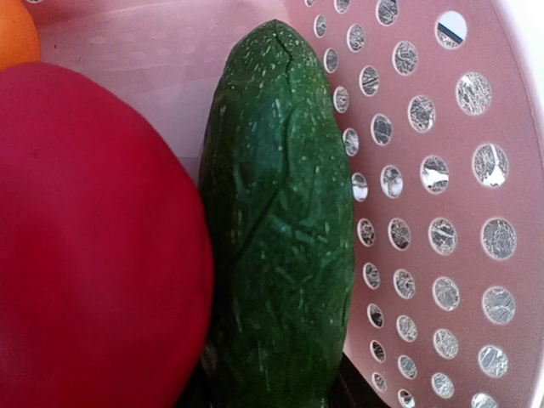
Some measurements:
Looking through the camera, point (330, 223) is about 64 millimetres away.
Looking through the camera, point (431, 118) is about 60 millimetres away.
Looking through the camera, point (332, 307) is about 63 millimetres away.
